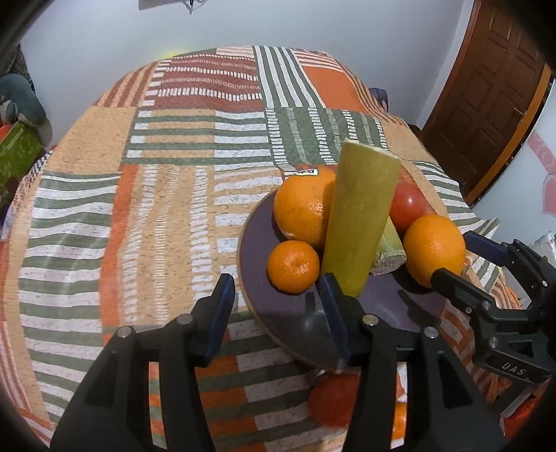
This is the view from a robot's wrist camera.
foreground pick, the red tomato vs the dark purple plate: dark purple plate
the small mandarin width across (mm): 36
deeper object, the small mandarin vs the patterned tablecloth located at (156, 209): patterned tablecloth
